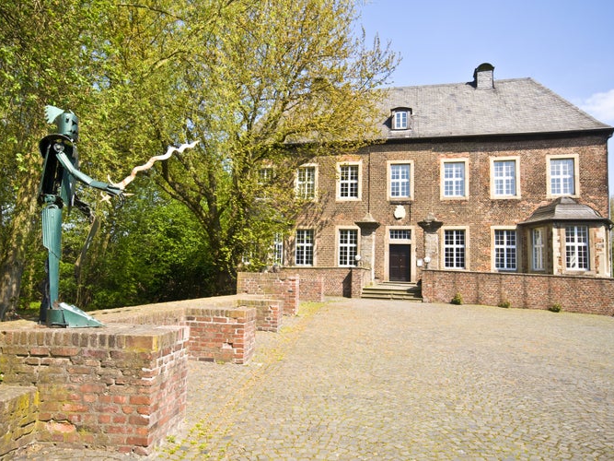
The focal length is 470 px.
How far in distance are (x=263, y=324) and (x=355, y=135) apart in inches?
575

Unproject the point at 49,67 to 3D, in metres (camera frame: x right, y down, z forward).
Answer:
(-5.24, -3.30, 9.41)

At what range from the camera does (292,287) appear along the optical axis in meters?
13.5

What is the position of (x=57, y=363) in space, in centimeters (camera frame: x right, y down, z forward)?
(-206, 110, 383)

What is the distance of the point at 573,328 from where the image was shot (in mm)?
13519

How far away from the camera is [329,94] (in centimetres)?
1938

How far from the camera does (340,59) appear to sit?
771 inches

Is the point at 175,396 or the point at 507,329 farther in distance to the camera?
the point at 507,329

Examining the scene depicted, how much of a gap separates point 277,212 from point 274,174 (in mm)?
1682

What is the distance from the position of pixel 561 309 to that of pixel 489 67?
1625cm

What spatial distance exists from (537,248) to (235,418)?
22.3 m

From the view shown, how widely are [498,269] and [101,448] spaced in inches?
947

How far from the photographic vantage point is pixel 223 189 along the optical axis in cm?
1879

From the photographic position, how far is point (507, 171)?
991 inches

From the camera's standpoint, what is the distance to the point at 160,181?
1887 cm

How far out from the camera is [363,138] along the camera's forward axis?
2269cm

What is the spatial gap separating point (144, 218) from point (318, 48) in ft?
33.1

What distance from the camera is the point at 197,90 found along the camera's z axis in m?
15.5

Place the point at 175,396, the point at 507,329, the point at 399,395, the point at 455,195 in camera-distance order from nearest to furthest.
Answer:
the point at 175,396
the point at 399,395
the point at 507,329
the point at 455,195

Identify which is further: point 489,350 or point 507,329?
point 507,329

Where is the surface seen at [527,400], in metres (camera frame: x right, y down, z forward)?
(2.73, 2.10, 5.91)

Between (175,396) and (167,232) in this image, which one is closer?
(175,396)

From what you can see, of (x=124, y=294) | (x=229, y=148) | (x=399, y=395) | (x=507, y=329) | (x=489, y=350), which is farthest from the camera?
(x=124, y=294)
